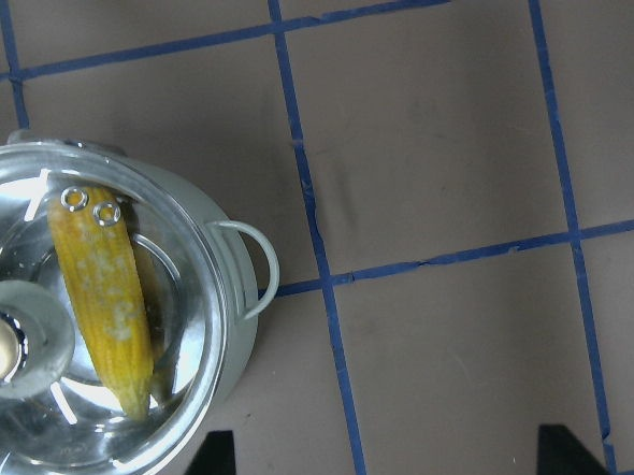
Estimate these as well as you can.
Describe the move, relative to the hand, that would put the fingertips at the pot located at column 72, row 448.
Left by 0.214 m, down by 0.105 m, forward by 0.196 m.
